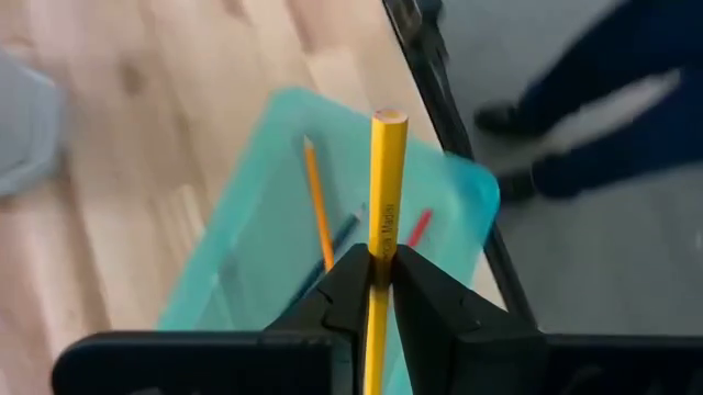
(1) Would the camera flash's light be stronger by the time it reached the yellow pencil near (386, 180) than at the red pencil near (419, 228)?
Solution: yes
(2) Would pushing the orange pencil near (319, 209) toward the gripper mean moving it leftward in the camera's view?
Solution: no
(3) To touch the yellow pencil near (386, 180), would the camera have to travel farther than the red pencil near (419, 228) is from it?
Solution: no
